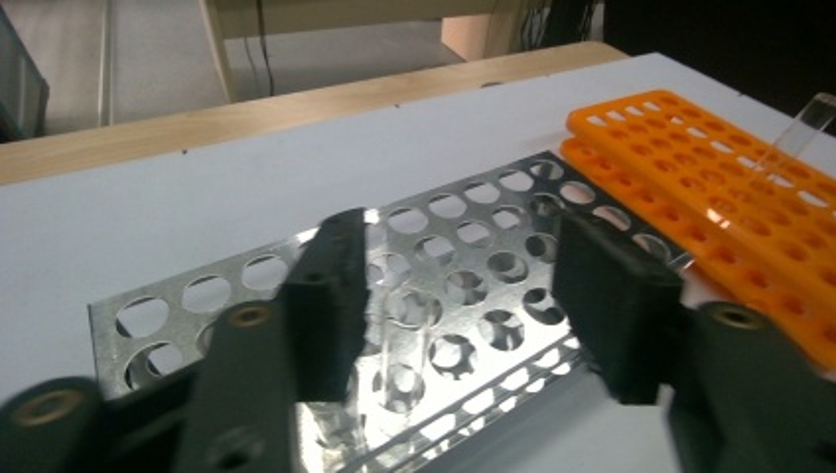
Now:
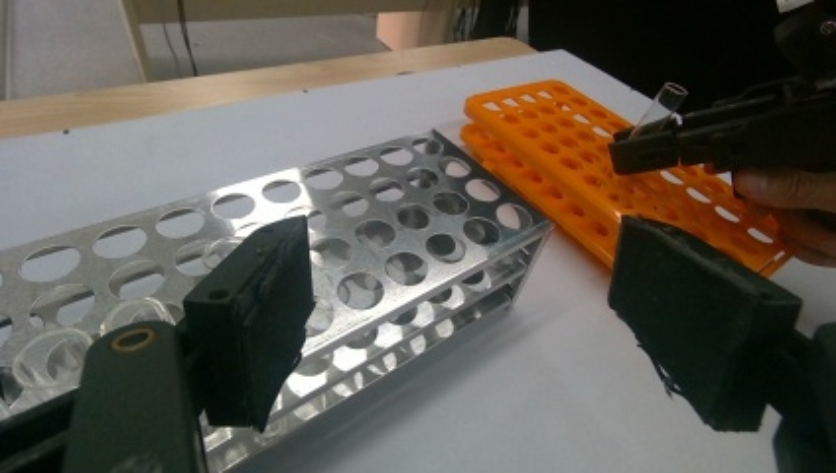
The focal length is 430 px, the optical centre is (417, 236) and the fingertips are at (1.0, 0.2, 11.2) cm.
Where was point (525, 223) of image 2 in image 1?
[662, 256]
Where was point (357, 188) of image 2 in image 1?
[483, 216]
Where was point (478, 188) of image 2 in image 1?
[605, 216]
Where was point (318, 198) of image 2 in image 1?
[445, 227]
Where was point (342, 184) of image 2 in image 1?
[466, 212]
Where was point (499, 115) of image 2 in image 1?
[606, 130]
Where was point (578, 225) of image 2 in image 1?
[701, 251]
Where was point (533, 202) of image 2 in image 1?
[657, 228]
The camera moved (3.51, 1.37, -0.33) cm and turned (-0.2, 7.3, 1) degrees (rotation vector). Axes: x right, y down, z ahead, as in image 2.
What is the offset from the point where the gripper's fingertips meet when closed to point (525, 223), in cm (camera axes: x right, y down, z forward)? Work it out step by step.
In image 1: (662, 256)
Lens distortion: small
Without the rotation = (662, 256) rotated by (0.2, -7.3, -1) degrees = (594, 250)
Parallax in x = 594 - 525 = 69 px
Pixels from centre = 594 - 417 = 177 px
Depth = (focal length * move right - pixels from centre * move ahead) / parallax = (430 * 3.51 - 177 * (-0.33)) / 69 = (1509.3 - (-58.41)) / 69 = 1567.71 / 69 = 22.7 cm
Right of the camera = (x - centre x) * depth / focal length = (525 - 417) * 22.7 / 430 = 5.7 cm
Down from the camera = (y - centre y) * depth / focal length = (223 - 236) * 22.7 / 430 = -0.7 cm
From the fingertips = (right, down, depth) - fingertips = (5.7, -0.7, 22.7) - (1.0, 0.2, 11.2) = (4.7, -0.9, 11.5) cm
Between the fingers? no
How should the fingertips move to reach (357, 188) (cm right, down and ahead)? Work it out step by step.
In image 1: (483, 216)
Lens distortion: small
Without the rotation = (483, 216) rotated by (0.2, -7.3, -1) degrees = (427, 214)
Parallax in x = 427 - 357 = 70 px
Pixels from centre = 427 - 417 = 10 px
Depth = (focal length * move right - pixels from centre * move ahead) / parallax = (430 * 3.51 - 10 * (-0.33)) / 70 = (1509.3 - (-3.3)) / 70 = 1512.6 / 70 = 21.6 cm
Right of the camera = (x - centre x) * depth / focal length = (357 - 417) * 21.6 / 430 = -3.0 cm
Down from the camera = (y - centre y) * depth / focal length = (188 - 236) * 21.6 / 430 = -2.4 cm
From the fingertips = (right, down, depth) - fingertips = (-3.0, -2.4, 21.6) - (1.0, 0.2, 11.2) = (-4.0, -2.6, 10.4) cm
Between the fingers? no
